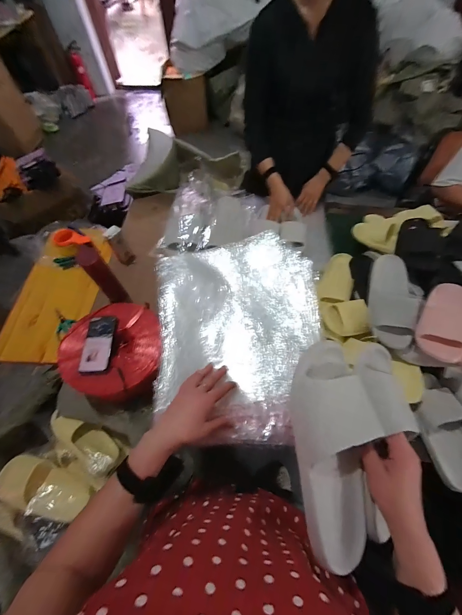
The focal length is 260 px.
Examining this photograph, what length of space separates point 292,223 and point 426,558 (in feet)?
3.10

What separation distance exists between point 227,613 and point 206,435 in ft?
0.78

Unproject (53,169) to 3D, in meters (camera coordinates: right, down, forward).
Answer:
(-1.233, -0.965, 1.780)

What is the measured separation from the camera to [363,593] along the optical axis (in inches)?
15.99

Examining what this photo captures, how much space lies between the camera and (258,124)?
0.98 meters

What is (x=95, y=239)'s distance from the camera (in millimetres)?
1085

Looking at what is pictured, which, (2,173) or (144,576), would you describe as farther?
(2,173)

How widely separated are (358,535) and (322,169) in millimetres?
1137

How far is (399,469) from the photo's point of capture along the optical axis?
33.7 cm

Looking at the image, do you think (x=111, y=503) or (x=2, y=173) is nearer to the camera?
(x=111, y=503)

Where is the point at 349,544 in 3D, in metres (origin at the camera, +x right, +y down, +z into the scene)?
(0.156, 0.313, 0.337)

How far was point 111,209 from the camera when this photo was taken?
133.3 centimetres

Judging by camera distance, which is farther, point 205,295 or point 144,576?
point 205,295

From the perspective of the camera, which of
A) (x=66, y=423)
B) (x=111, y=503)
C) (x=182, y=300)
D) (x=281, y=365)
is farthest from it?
(x=66, y=423)

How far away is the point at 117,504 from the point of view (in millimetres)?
365

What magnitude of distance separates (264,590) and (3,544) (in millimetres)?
842

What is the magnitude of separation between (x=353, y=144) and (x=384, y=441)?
3.675ft

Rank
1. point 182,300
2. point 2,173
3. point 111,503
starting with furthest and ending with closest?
point 2,173 > point 182,300 > point 111,503

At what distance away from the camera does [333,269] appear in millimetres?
919

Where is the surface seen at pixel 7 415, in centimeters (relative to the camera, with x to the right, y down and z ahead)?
(-68.8, 33.4, 78.7)

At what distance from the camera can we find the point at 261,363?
1.729 ft

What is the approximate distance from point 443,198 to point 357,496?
142.5cm

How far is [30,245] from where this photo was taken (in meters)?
1.16
